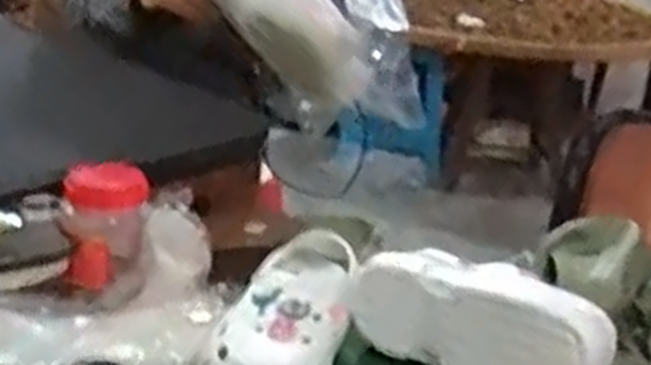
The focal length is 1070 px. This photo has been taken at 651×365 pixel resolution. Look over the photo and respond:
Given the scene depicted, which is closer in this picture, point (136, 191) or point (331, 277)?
point (331, 277)

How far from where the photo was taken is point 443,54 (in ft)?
9.351

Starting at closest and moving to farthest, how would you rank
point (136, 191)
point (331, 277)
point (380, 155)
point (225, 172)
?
1. point (331, 277)
2. point (136, 191)
3. point (225, 172)
4. point (380, 155)

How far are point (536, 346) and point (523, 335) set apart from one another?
0.048 ft

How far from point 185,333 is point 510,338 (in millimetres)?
287

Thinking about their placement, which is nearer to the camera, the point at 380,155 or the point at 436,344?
the point at 436,344

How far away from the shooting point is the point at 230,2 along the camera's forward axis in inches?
56.95

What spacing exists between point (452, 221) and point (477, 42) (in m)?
0.488

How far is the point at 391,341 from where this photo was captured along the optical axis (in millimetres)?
1011

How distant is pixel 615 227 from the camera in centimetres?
132.3

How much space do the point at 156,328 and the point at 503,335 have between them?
0.308m

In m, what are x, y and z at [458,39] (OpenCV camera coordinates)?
(0.345, -0.377, 2.867)

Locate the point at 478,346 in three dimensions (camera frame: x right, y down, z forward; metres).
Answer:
(0.131, 0.143, 0.958)

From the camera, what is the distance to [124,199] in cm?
106.6

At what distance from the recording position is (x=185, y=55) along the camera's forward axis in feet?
5.789

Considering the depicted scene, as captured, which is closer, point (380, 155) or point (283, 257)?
point (283, 257)

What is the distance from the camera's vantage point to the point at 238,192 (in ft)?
4.531

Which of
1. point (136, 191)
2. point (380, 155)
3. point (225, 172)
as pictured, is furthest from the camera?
point (380, 155)

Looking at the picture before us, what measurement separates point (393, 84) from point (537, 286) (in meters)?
1.944

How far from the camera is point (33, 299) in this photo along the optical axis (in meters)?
1.007

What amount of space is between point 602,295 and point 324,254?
1.266ft

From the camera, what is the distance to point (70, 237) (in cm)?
107.6

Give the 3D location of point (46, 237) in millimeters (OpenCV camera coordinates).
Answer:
(-288, 57, 1084)
